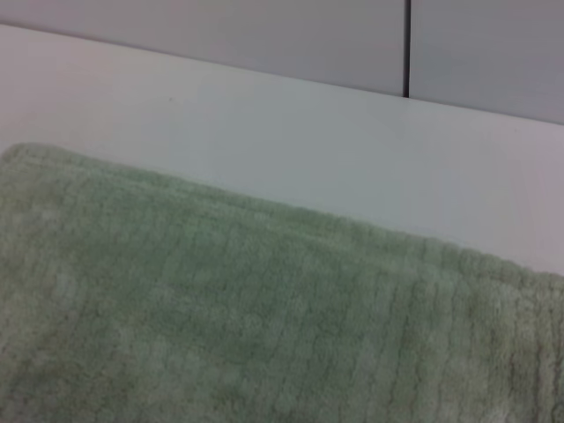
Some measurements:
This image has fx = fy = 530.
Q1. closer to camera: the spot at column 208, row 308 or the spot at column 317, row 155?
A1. The spot at column 208, row 308

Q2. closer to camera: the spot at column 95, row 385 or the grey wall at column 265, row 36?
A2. The spot at column 95, row 385

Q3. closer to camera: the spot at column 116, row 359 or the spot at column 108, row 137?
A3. The spot at column 116, row 359

